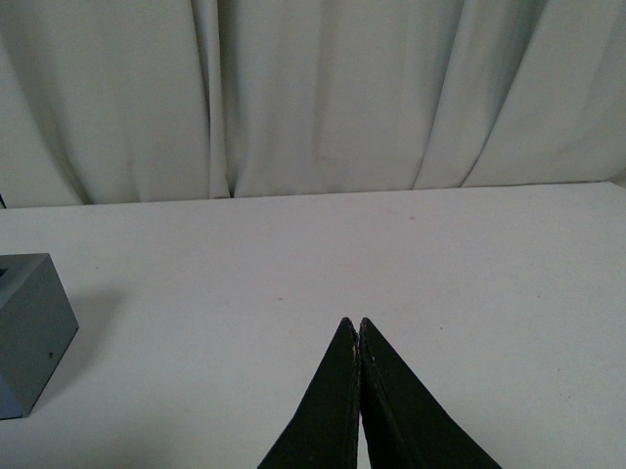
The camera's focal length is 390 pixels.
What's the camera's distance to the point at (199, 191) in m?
0.584
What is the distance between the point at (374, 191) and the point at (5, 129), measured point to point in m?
0.509
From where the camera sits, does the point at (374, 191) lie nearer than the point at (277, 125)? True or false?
False.
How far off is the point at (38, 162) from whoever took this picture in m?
0.518
